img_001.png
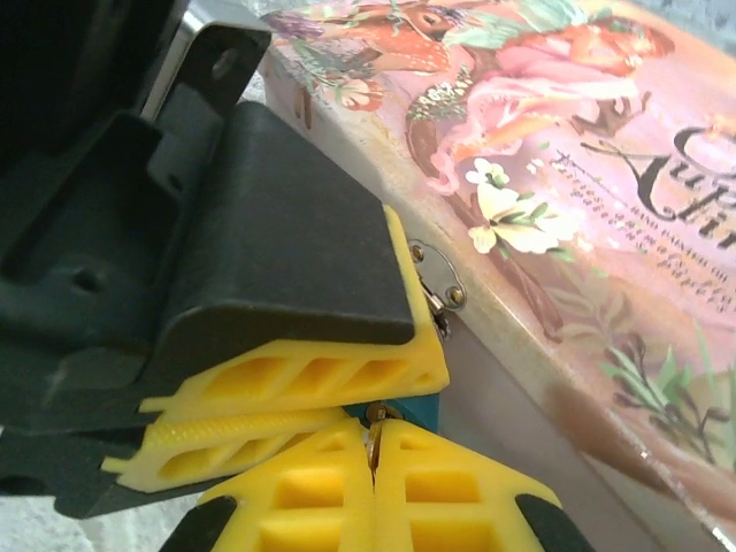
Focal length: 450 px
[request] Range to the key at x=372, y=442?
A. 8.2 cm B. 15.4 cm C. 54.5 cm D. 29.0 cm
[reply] A
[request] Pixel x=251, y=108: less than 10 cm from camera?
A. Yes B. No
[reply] A
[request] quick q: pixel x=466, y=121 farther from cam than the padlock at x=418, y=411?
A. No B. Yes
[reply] B
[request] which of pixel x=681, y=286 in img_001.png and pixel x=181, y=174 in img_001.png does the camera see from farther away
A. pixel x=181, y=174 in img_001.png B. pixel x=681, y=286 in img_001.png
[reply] B
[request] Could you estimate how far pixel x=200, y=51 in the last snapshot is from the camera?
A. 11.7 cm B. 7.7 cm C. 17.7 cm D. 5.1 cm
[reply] A
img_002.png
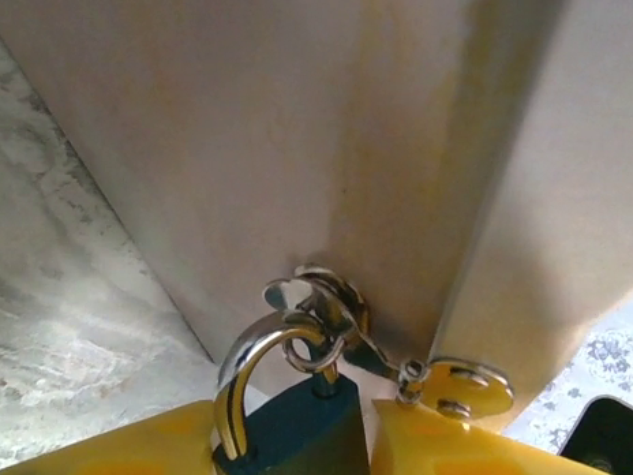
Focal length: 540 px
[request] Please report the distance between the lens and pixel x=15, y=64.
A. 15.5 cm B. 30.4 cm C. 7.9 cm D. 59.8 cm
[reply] C
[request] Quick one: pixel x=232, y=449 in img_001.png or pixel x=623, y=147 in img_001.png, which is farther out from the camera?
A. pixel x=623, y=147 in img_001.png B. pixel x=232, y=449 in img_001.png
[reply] A
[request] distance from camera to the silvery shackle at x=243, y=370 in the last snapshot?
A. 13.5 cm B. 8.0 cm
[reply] B
